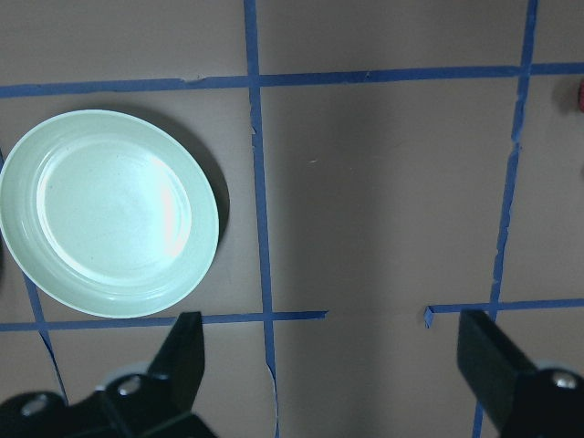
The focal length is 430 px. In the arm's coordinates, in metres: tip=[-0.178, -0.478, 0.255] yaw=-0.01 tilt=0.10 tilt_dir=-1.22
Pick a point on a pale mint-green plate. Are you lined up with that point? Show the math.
Pale mint-green plate: pixel (110, 221)
Spot straight below the gripper: (307, 178)
Gap right in the picture: about -0.188 m
Gap up in the picture: about -0.037 m
Picture right, in the arm's axes = (cos(yaw), sin(yaw)) = (cos(-0.01), sin(-0.01)) = (1.000, -0.010)
Picture up, in the arm's axes = (-sin(yaw), cos(yaw)) = (0.010, 1.000)
Move = gap right * picture right + gap up * picture up = -0.188 * (1.000, -0.010) + (-0.037) * (0.010, 1.000) = (-0.188, -0.035) m
Target = tip + move = (-0.178, -0.478) + (-0.188, -0.035) = (-0.366, -0.513) m
Length of the move = sqrt((-0.188)^2 + (-0.035)^2) = 0.191 m
Lined up (within 0.02 m)? 0.191 >= 0.02, so no
